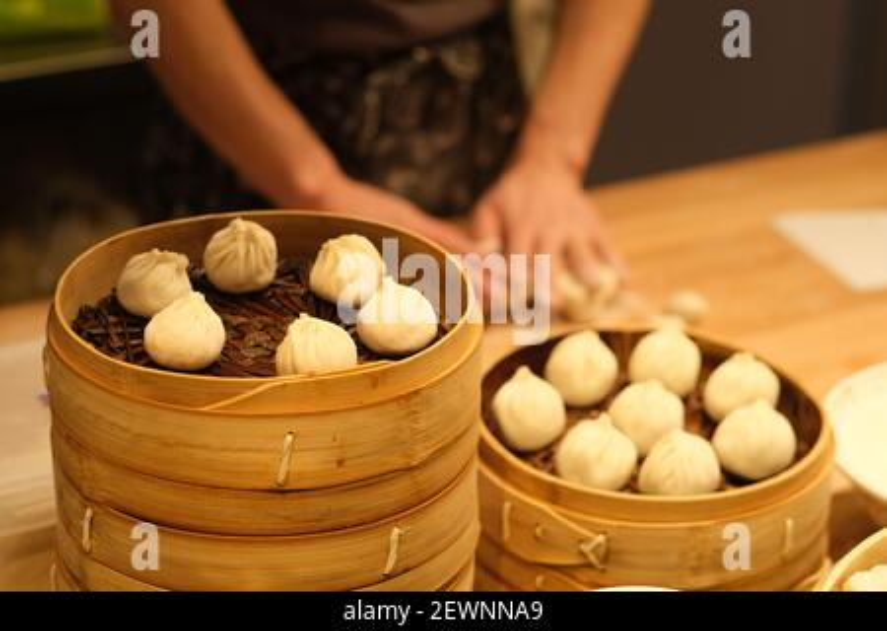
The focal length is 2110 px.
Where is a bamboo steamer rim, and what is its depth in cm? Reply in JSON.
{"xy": [261, 379], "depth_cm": 109.6}
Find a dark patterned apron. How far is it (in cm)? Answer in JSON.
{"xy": [369, 123], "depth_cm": 187.8}
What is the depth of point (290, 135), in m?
1.722
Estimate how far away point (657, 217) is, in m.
1.929
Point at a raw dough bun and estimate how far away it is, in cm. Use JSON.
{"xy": [529, 411], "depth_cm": 132.8}
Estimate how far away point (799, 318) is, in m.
1.707
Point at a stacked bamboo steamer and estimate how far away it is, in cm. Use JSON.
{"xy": [263, 448], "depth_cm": 110.0}
